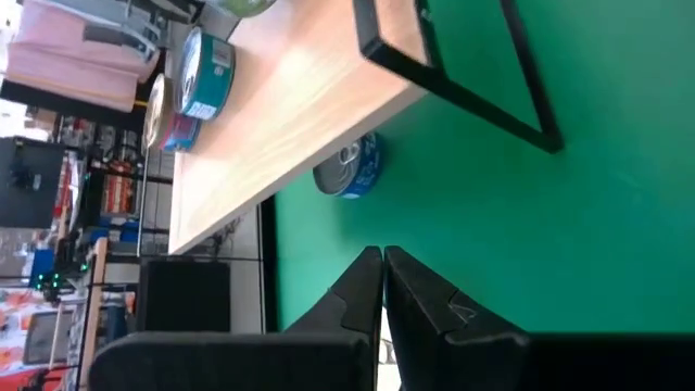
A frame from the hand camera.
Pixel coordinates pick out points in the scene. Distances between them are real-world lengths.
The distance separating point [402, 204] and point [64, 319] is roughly 3.3 metres.
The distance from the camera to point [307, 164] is 0.2 metres.
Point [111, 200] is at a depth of 3.4 metres.
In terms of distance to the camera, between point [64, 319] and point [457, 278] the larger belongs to point [64, 319].
